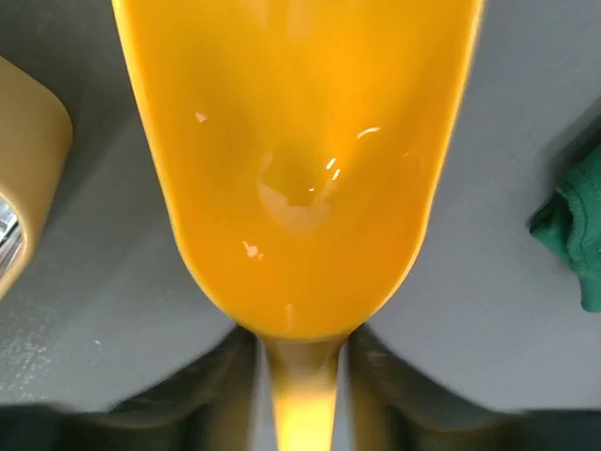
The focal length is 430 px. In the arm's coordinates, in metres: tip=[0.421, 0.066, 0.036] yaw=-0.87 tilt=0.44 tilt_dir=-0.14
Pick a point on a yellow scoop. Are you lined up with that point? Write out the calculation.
Yellow scoop: pixel (297, 115)
Going straight down, the gripper lands at: (302, 323)
Gap right in the image ≈ -0.007 m
Gap up in the image ≈ 0.074 m
Image right, in the arm's axes = (cos(yaw), sin(yaw)) = (cos(-0.87), sin(-0.87)) = (0.645, -0.764)
Image up, in the arm's axes = (-sin(yaw), cos(yaw)) = (0.764, 0.645)
Move = gap right × image right + gap up × image up = -0.007 × (0.645, -0.764) + 0.074 × (0.764, 0.645) = (0.052, 0.053) m
New position = tip + move = (0.421, 0.066) + (0.052, 0.053) = (0.473, 0.119) m
Length of the move = √(0.052² + 0.053²) = 0.074 m
Lined up (within 0.02 m)? 0.074 ≥ 0.02, so no
